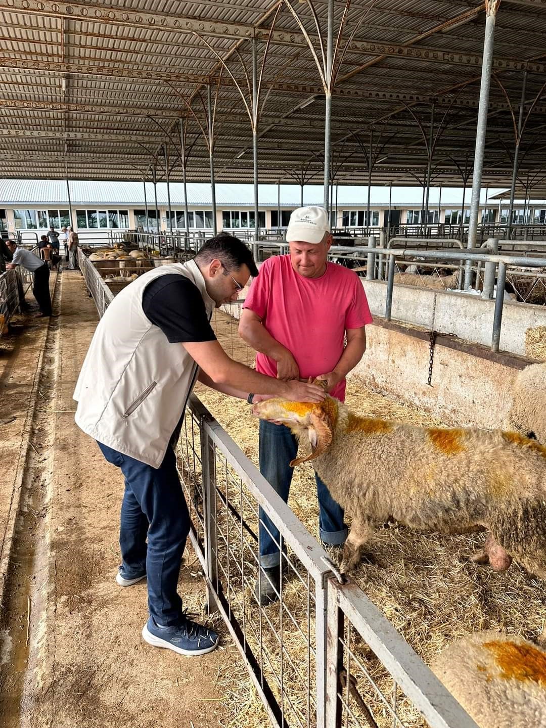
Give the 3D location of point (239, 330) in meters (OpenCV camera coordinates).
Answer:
(-0.19, -0.19, 2.82)

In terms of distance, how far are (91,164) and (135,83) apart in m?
16.3

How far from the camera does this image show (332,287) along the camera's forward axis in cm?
281

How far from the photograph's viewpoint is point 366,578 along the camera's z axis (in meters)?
3.06

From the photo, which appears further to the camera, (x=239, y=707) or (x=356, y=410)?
(x=356, y=410)

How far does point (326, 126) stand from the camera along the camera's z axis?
9.31 m

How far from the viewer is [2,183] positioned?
41.4m

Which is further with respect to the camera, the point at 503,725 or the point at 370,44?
the point at 370,44

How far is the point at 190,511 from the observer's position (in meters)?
3.79

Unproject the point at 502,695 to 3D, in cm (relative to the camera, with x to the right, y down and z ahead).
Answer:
(68, 98, 148)

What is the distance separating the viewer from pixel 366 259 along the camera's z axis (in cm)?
795

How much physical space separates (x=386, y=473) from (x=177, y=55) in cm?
1363

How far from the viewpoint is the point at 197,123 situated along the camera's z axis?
21.2 m

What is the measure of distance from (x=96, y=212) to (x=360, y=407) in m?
40.9

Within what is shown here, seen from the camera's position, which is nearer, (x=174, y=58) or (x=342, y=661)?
(x=342, y=661)

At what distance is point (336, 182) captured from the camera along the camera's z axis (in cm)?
2817

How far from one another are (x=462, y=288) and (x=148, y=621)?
627cm

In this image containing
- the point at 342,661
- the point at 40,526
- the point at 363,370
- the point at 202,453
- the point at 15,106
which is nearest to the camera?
the point at 342,661

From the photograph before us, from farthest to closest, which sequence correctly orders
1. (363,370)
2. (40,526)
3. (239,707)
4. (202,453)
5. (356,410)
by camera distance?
(363,370)
(356,410)
(40,526)
(202,453)
(239,707)

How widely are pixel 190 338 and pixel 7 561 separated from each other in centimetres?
229

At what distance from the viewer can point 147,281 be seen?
6.83 ft

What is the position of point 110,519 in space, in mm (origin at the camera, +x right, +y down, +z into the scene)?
(-1223, 1174, 3787)

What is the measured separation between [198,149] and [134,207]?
16.8 m
